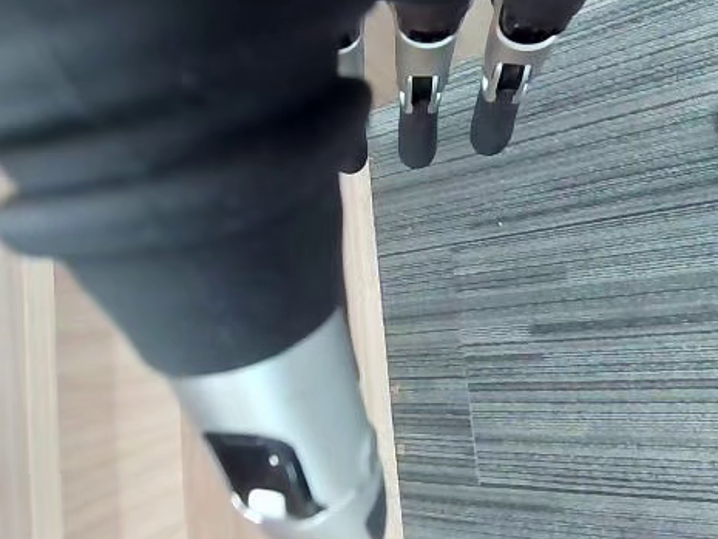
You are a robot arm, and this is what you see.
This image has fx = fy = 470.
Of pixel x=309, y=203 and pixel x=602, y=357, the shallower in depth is pixel x=309, y=203.
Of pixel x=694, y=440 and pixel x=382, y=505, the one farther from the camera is pixel x=694, y=440.
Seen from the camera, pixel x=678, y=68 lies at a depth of 518 millimeters.
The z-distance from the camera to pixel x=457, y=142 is 639 millimeters.
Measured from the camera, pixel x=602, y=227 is 549 millimeters away.
